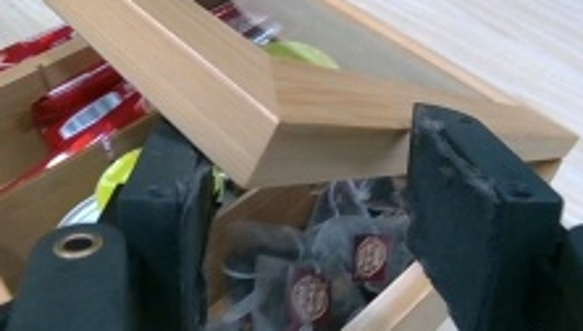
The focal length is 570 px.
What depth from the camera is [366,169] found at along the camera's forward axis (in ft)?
0.35

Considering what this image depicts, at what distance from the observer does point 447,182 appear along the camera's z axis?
85 mm

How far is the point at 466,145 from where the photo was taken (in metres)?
0.09

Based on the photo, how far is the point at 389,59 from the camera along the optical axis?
306 mm

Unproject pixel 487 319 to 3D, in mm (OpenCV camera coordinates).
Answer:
(26, 20, 79)

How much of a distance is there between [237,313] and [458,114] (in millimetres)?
168

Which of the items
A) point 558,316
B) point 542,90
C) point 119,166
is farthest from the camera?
point 542,90

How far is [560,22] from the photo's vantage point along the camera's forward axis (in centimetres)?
46.1

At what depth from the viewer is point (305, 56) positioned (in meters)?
0.31

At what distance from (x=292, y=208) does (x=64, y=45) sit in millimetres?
157

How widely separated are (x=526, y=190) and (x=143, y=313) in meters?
0.05

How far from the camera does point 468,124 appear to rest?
0.10 m

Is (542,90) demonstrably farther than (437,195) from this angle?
Yes

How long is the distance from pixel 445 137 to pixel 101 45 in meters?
0.06

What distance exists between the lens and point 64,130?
28.3 cm

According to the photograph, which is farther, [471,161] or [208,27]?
[208,27]

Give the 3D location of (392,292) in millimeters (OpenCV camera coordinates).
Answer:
(37, 47, 220)

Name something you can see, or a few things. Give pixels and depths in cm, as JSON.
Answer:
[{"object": "lid", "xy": [232, 88], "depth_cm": 8.1}]
